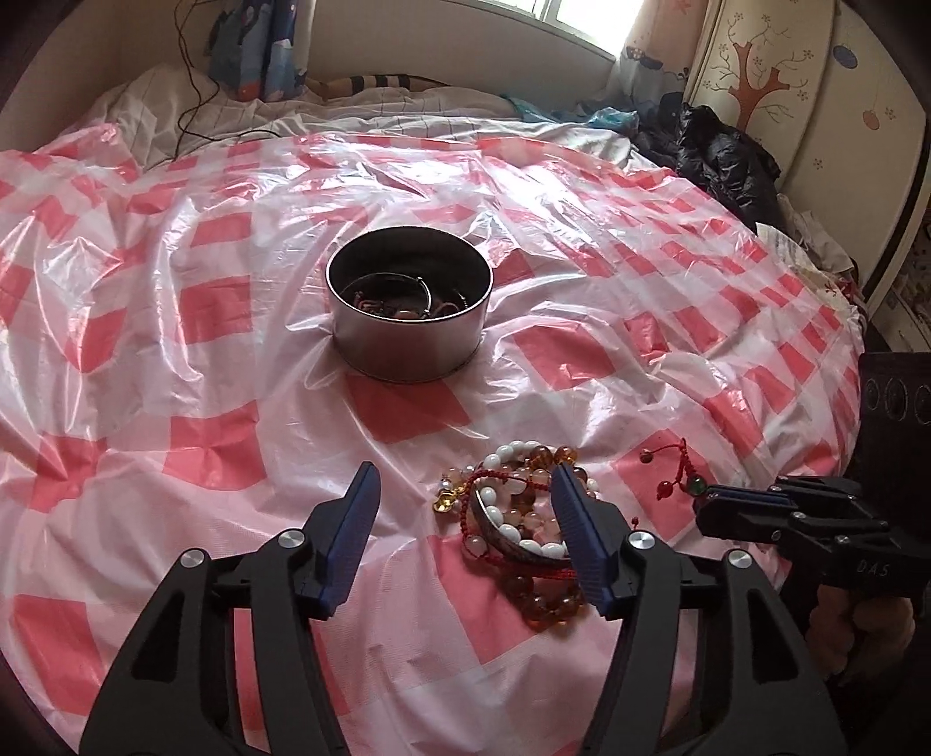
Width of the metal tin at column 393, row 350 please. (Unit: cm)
8.3 cm.
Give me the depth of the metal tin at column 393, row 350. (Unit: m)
0.183 m.
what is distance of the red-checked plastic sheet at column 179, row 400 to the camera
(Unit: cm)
15.2 cm.
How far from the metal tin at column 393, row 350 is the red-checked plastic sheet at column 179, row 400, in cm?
12.7 cm.
